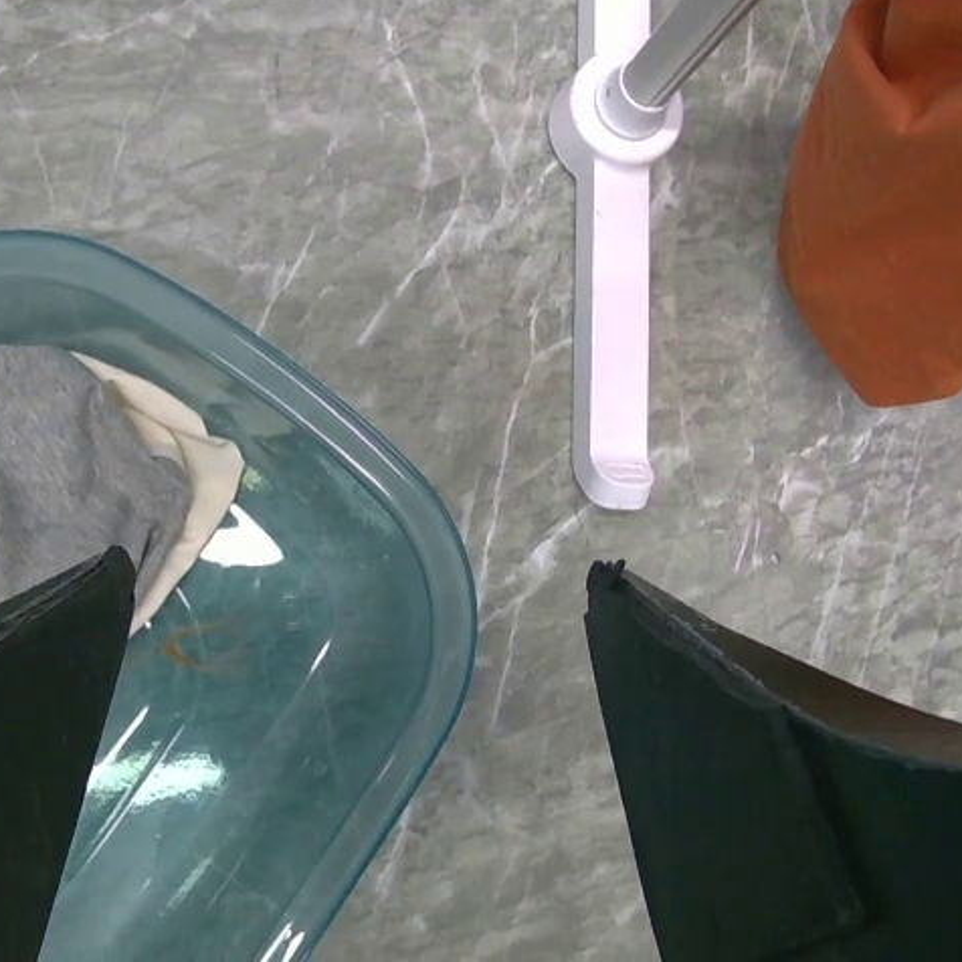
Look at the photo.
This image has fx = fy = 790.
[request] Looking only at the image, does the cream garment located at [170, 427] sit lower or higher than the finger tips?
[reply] Higher
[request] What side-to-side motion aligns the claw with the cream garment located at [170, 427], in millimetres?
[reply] Left 87 millimetres
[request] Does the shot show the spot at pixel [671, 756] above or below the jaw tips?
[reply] Below
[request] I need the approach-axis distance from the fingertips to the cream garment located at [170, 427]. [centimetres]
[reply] 14.4 centimetres
